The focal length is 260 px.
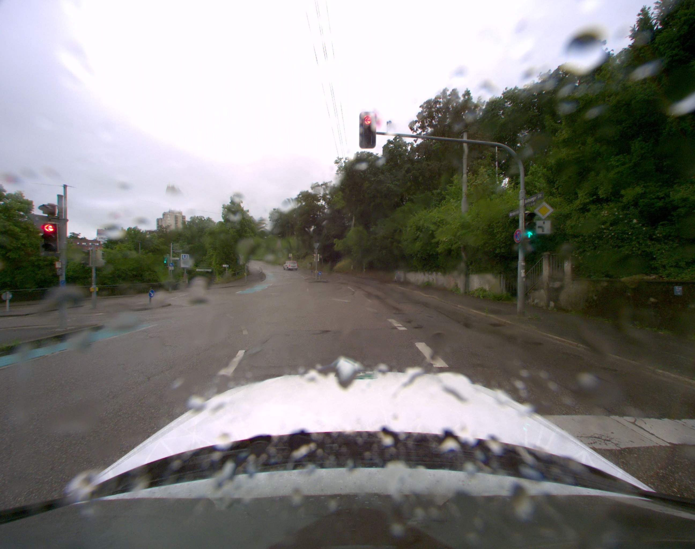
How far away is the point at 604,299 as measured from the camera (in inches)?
290

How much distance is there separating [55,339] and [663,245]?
1546cm

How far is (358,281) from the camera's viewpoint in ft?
98.9

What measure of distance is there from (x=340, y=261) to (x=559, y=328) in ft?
141

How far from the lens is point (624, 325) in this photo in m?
6.68

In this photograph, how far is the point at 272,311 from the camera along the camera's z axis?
10.5 metres

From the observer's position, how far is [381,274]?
33.6 meters

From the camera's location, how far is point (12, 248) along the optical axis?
65.7ft

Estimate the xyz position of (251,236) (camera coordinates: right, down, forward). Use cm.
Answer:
(-1478, -523, 3805)

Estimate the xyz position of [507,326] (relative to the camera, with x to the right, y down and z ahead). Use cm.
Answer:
(444, 150, 742)

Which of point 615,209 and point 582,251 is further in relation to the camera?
point 582,251

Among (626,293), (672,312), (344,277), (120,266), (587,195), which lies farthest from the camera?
(344,277)

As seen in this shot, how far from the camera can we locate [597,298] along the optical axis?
24.9ft

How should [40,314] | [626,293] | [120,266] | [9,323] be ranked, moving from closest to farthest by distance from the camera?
[626,293] → [9,323] → [40,314] → [120,266]

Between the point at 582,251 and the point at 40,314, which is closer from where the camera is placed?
the point at 582,251

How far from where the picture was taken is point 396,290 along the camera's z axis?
61.4 feet

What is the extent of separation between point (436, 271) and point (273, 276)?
84.2 feet

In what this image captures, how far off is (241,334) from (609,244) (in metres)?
10.3

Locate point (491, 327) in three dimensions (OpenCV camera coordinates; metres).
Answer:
(3.90, 1.50, 7.29)

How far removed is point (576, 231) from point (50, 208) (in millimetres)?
15751

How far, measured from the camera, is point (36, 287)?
71.0 feet

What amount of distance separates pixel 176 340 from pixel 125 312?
8.56 meters

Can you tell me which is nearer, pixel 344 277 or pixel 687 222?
pixel 687 222
